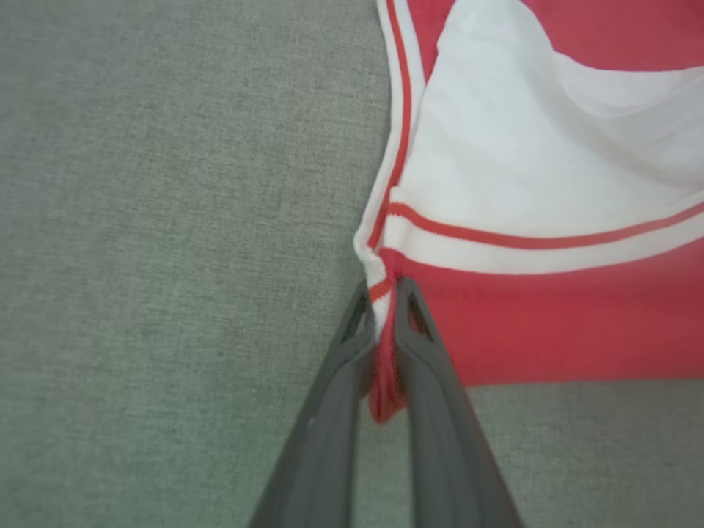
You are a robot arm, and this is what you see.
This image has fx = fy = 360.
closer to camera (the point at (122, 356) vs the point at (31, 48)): The point at (122, 356)
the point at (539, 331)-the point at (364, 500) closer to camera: The point at (364, 500)
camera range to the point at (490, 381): 121 millimeters
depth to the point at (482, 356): 123 millimeters
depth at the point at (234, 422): 110 millimeters
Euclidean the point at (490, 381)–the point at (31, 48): 217 millimeters
